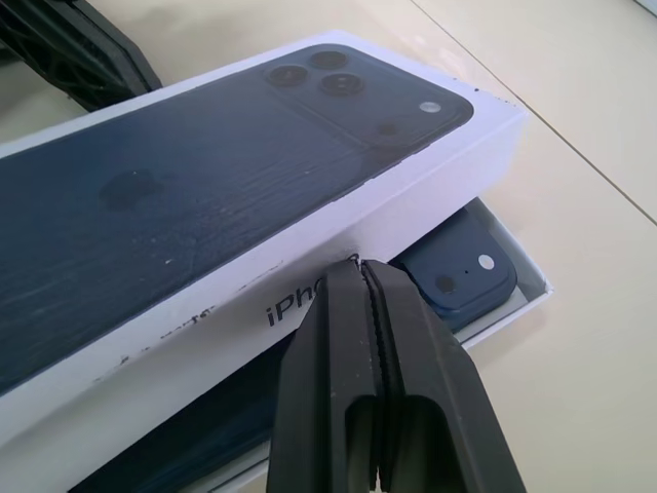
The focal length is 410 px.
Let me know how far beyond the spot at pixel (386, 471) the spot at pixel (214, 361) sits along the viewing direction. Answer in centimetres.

about 2.5 cm

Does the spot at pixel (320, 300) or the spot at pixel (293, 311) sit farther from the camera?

the spot at pixel (293, 311)

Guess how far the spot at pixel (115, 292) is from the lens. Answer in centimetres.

about 7.9 cm

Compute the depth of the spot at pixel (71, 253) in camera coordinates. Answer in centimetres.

about 8.7 cm

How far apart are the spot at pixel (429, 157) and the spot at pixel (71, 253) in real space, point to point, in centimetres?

about 8.9 cm

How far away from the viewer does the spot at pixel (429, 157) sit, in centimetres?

about 10.7 cm

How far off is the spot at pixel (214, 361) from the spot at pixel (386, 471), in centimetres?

about 4.4 cm

